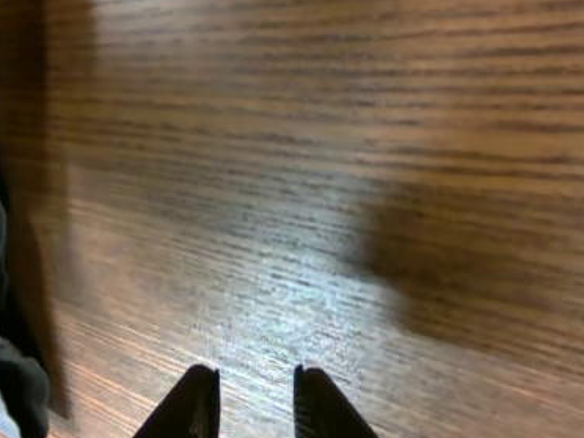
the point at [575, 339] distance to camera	0.09 m.
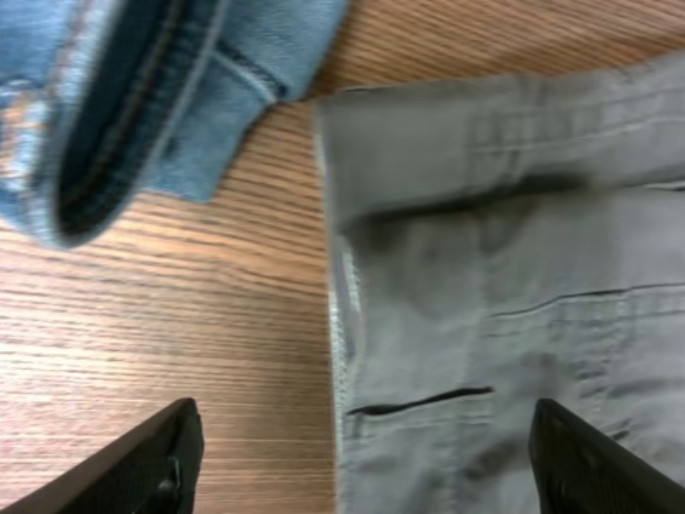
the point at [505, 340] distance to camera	0.17 m.
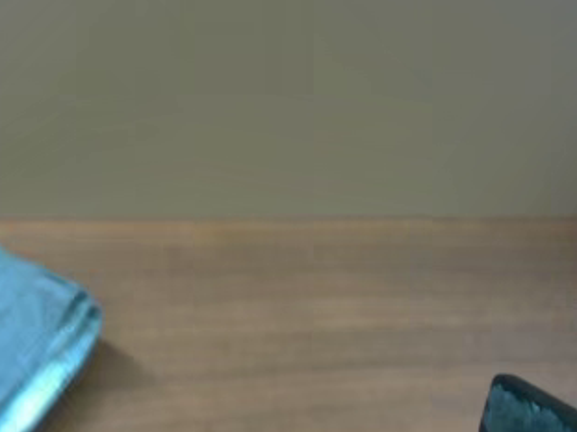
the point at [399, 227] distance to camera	0.77 m.
